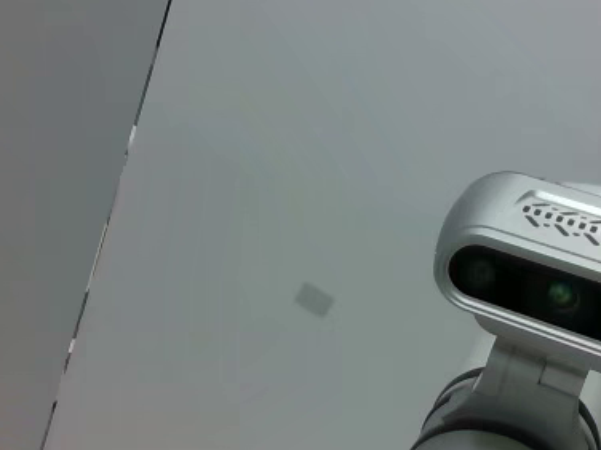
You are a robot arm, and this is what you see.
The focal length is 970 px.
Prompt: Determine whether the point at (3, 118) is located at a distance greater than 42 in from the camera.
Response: No

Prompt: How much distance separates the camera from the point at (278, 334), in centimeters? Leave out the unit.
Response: 84

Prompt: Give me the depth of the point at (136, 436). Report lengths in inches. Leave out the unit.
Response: 34

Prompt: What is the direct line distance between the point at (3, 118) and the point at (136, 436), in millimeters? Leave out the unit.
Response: 323

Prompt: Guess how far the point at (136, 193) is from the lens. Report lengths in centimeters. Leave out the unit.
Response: 86

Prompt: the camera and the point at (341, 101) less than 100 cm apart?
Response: Yes

